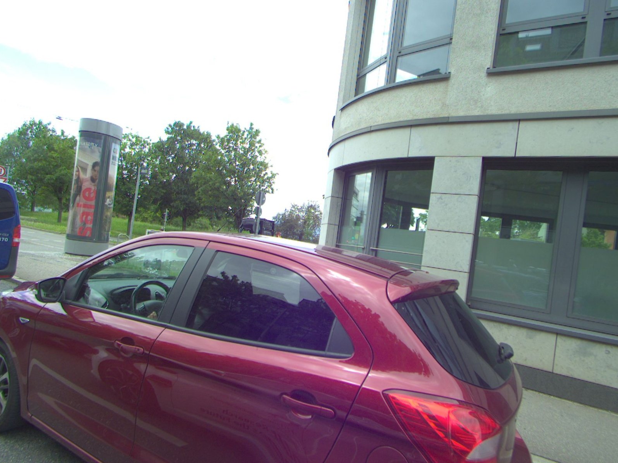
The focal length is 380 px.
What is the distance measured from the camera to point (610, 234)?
4.58 m

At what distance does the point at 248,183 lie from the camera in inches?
1356

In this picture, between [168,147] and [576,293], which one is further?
[168,147]

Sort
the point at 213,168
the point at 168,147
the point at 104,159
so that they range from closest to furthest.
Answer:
the point at 104,159 → the point at 213,168 → the point at 168,147

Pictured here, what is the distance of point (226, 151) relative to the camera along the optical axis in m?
33.5

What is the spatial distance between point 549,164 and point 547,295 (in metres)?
1.59

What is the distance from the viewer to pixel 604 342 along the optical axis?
14.2 feet

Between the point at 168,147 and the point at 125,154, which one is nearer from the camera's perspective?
the point at 125,154

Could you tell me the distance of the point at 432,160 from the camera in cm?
567

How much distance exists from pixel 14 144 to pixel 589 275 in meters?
64.9

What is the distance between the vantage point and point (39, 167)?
3878cm

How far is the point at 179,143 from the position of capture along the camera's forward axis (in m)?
40.0

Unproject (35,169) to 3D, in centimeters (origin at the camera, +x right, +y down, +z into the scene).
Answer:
(-2841, -621, 3895)

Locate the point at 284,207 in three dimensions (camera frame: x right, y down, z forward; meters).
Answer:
(-2.62, -2.41, 40.40)

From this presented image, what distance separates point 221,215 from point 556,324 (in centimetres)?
3911

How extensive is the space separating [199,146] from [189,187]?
5110mm

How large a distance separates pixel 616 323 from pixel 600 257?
747mm

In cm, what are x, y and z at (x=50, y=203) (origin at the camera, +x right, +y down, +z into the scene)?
(-3974, -416, 5746)

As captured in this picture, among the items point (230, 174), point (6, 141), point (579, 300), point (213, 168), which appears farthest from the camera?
point (6, 141)

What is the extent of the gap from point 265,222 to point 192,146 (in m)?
16.6

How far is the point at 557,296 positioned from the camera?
478 centimetres

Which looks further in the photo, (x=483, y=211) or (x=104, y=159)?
(x=104, y=159)

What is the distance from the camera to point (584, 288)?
4.71 m
